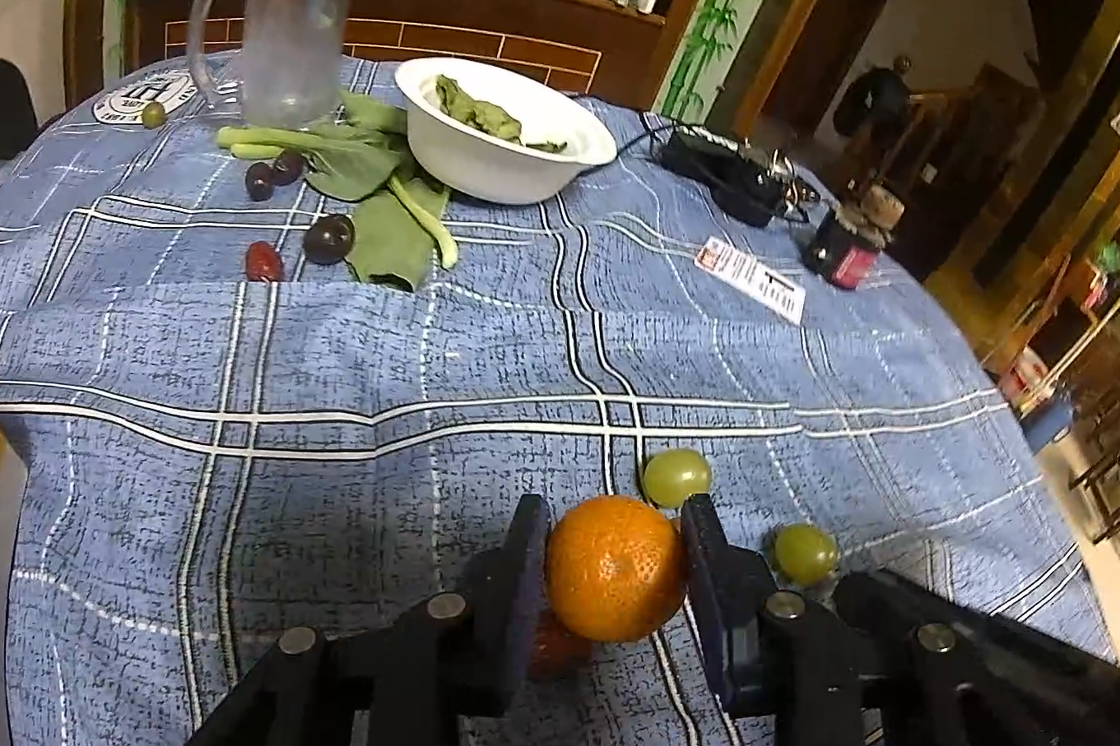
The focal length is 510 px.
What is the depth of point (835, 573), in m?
0.196
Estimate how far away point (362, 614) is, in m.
0.127
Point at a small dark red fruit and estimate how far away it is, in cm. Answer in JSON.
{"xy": [557, 650], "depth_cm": 13.3}
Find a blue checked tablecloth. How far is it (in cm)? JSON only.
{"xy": [372, 358], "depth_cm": 18.8}
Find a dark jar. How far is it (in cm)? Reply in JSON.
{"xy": [849, 247], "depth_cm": 37.5}
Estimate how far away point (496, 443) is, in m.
0.183
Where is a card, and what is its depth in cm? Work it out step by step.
Pixel: (752, 277)
Endpoints: (701, 247), (803, 308)
Span in pixels = √((803 − 701)² + (308 − 247)²) = 119 px
True span ≈ 8.6 cm
Depth = focal length × true span / span in pixels = 510 × 8.6 / 119 = 36.9 cm
